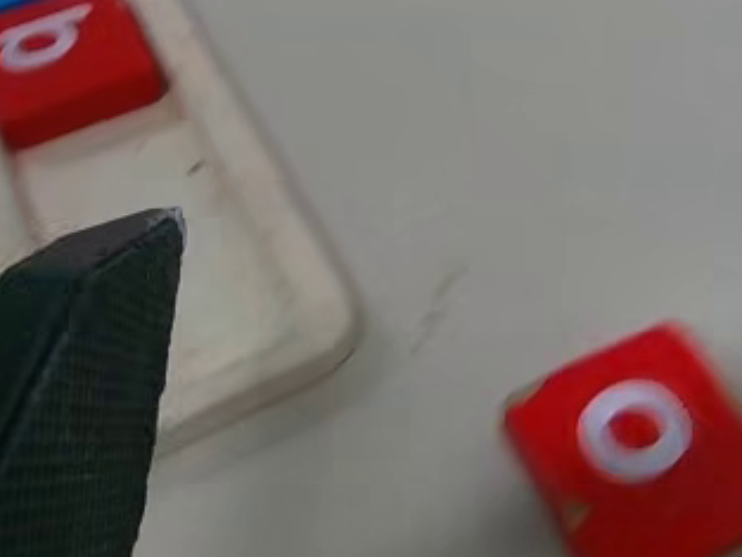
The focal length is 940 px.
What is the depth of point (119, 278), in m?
0.083
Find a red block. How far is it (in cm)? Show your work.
Location: (655, 475)
Edges: (553, 511), (737, 409)
Size in the image = √((737 - 553)² + (511 - 409)²) = 210 px
True size ≈ 2.9 cm
Distance = focal length · true size / size in the image = 940 · 2.9 / 210 = 13.0 cm
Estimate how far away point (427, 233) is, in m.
0.156
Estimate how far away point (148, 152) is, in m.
0.172
